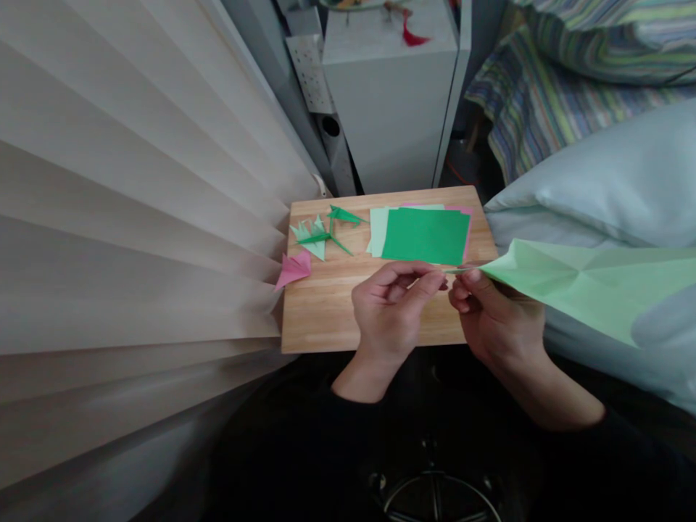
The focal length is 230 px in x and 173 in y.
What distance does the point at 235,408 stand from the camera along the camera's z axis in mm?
340

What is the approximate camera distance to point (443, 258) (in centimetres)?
39.8

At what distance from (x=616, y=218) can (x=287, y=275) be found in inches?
19.45

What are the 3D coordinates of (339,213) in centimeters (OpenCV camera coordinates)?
(-1.6, -12.3, 45.7)

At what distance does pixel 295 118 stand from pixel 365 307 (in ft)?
2.283

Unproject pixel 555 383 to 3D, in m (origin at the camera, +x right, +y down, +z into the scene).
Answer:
(0.158, 0.126, 0.152)

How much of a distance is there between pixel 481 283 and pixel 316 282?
0.324 metres

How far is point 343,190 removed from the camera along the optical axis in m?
0.876

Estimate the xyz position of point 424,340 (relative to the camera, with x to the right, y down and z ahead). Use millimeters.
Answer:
(122, 169, 349)

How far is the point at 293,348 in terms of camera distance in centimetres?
40.3

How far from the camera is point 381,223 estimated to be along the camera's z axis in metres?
0.460

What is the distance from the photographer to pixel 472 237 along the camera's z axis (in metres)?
0.409

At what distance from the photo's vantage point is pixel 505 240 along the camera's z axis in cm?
38.4

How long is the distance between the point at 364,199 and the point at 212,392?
0.470 m

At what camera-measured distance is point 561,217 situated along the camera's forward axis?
1.062 feet

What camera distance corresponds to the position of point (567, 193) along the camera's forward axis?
0.274m

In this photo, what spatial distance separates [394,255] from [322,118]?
1.941 feet

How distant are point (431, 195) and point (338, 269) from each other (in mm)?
281
